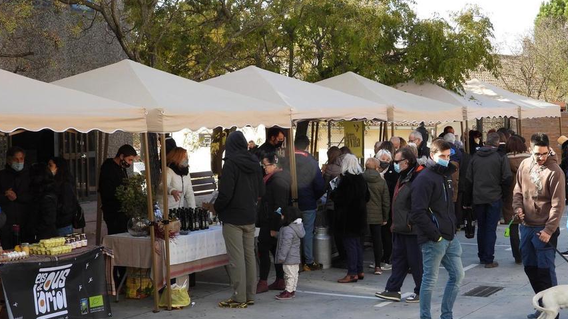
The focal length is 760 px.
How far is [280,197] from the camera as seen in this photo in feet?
29.0

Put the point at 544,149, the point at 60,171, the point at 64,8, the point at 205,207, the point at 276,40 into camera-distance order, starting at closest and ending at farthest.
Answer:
the point at 544,149
the point at 60,171
the point at 205,207
the point at 64,8
the point at 276,40

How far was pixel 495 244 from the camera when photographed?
12.5 m

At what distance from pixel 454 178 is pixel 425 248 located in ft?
21.1

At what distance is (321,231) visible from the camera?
34.1ft

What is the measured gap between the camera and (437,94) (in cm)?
1692

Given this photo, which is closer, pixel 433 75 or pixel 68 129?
pixel 68 129

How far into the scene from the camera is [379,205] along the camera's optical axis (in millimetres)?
9727

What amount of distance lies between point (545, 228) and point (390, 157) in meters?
3.95

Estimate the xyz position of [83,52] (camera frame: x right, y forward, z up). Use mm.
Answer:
(-4031, 15288, 2163)

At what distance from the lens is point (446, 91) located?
16793mm

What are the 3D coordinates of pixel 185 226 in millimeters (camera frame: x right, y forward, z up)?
(-1129, 8712, -774)

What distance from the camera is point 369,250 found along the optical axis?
11822 mm

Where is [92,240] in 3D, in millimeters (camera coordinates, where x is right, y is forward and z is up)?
(-3321, 13214, -1418)

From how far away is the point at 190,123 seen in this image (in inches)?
316

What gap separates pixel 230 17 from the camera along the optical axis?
14700 mm

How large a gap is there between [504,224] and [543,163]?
7629mm

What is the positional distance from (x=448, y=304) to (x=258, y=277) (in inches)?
136

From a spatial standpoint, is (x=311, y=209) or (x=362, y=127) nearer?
(x=311, y=209)

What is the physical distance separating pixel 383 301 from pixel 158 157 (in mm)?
6128

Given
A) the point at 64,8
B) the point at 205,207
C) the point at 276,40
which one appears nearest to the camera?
the point at 205,207

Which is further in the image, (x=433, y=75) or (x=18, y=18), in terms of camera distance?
(x=433, y=75)

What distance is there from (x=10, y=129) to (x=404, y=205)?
405cm
